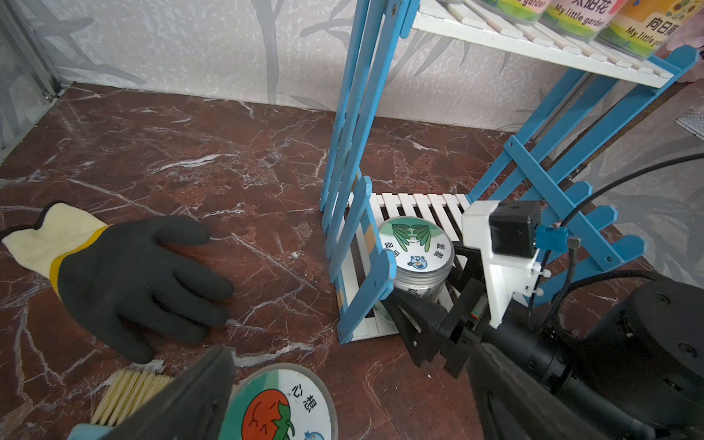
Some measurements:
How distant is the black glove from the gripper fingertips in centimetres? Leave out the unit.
28.2
